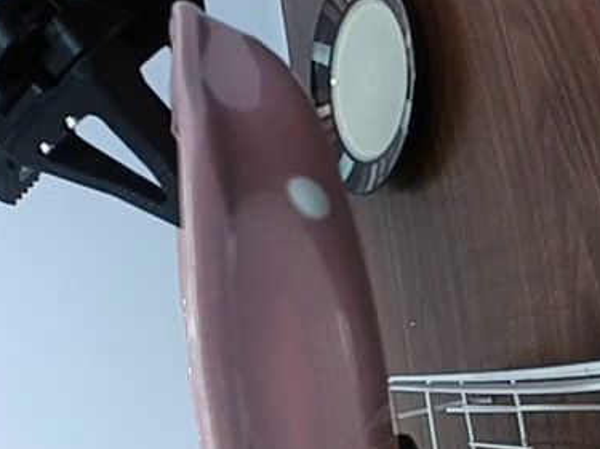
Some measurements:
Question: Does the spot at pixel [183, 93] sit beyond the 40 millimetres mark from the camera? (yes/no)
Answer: yes

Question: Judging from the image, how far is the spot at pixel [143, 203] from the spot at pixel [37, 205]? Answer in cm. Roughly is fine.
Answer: About 52 centimetres.

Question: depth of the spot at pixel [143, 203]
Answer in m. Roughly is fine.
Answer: I'd say 0.19 metres.

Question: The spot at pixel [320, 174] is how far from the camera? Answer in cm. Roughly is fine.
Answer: Maybe 7 centimetres.

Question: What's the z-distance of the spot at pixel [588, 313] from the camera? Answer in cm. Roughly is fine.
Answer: That's 28 centimetres.

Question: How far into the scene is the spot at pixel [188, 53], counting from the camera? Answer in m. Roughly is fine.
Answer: Estimated at 0.07 metres.

